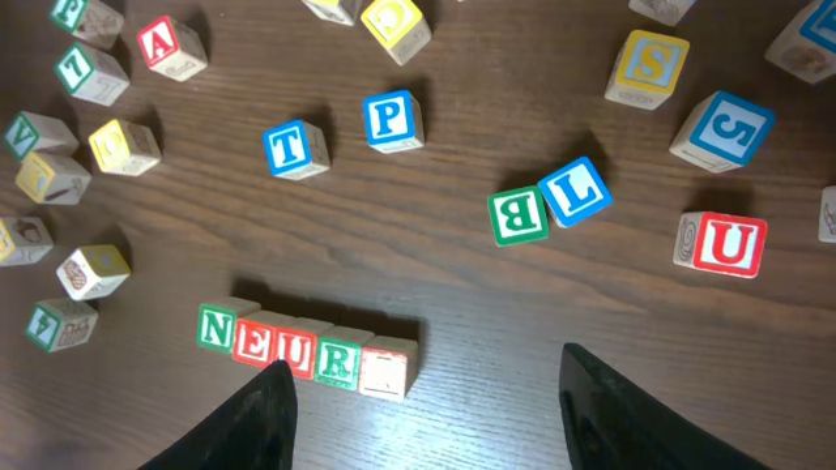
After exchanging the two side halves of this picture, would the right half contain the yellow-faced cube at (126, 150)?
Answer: yes
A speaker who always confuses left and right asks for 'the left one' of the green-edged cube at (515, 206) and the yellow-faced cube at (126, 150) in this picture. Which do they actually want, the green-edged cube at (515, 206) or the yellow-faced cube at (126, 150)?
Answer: the green-edged cube
